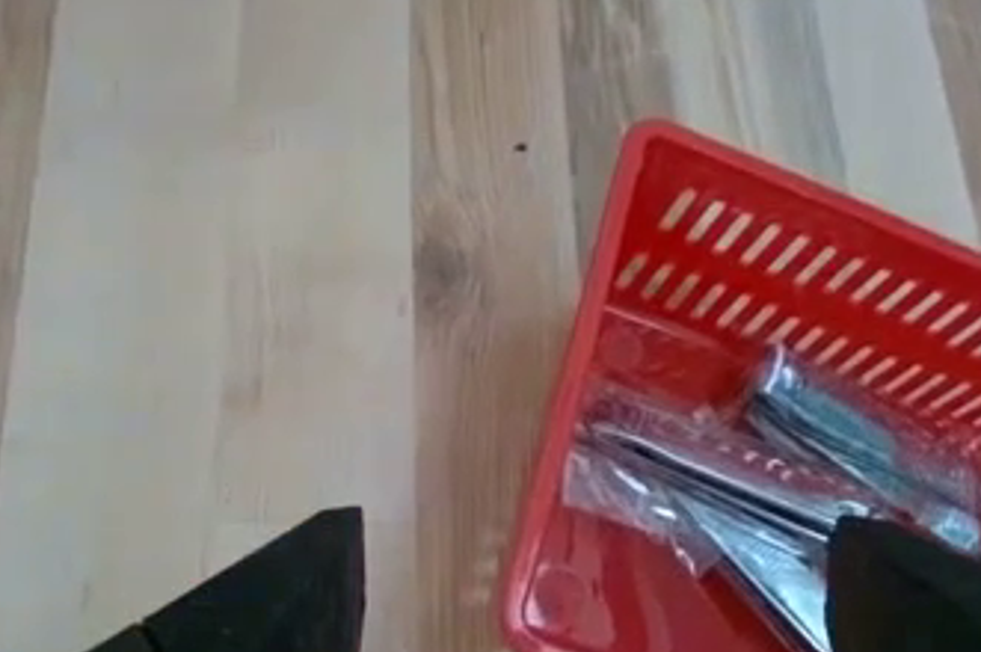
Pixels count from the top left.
> From fingertips to the red basket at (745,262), what's the distance, in cm? Leave out the unit.
13.0
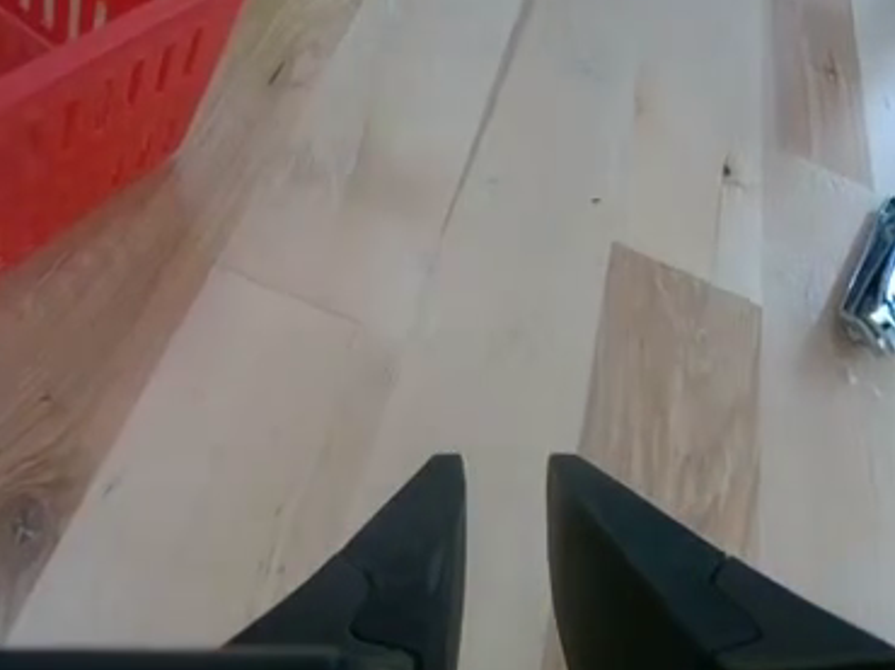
> From fingertips to the red basket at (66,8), what's the distance, in cm? Leave out the unit.
14.4
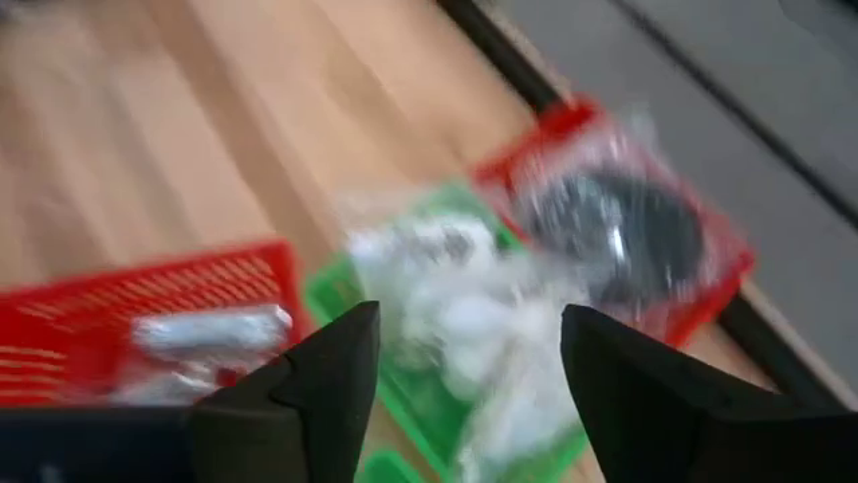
> From fingertips to the red basket at (67,317), what's the distance, in cm? Leave out the unit.
23.6
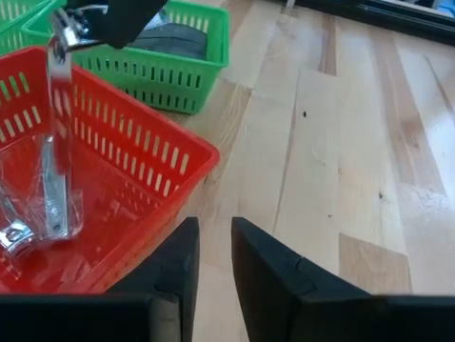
> From fingertips to the green basket at (168,80), what's the distance, in cm? Leave out the unit.
16.3
